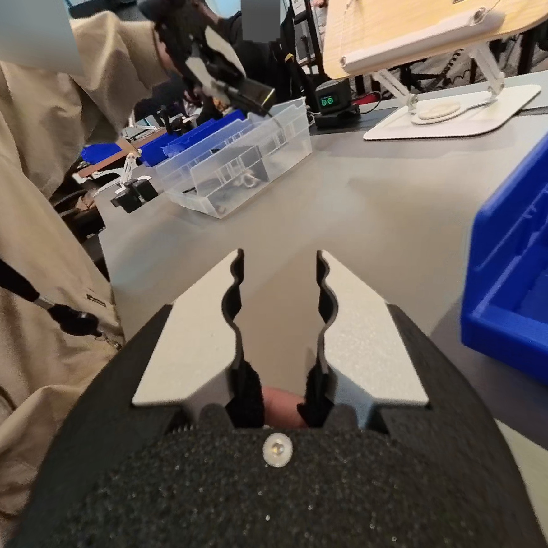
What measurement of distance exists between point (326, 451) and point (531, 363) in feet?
0.425

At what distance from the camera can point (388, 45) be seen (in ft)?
1.103

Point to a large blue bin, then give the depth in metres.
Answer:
(517, 269), 0.138 metres

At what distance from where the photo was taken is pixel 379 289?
0.725 ft

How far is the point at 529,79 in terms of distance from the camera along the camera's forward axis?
0.406 meters

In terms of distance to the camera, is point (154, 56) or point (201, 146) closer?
point (154, 56)

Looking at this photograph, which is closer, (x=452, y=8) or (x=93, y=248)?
(x=452, y=8)

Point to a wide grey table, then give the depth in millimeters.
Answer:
(355, 204), 336 millimeters

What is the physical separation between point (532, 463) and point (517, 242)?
10.8 cm

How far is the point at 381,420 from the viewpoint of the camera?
0.059 m

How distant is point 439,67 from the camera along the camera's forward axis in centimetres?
281.4

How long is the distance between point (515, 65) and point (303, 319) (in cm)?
300.2

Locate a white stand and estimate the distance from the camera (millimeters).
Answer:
(452, 108), 412 millimeters

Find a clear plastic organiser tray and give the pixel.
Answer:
[242,169]

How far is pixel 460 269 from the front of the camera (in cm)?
20.3

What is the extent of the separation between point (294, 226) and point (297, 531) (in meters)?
0.338

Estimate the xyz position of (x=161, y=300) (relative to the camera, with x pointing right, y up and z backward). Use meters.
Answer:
(-0.155, -0.037, -0.352)

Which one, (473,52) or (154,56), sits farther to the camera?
(154,56)

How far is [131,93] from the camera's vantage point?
482 mm

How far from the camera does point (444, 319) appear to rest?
17.8 centimetres

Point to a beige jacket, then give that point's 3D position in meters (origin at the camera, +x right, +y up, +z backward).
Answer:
[46, 207], at (-0.288, 0.084, -0.330)

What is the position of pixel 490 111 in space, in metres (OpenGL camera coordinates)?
(0.328, 0.244, -0.370)
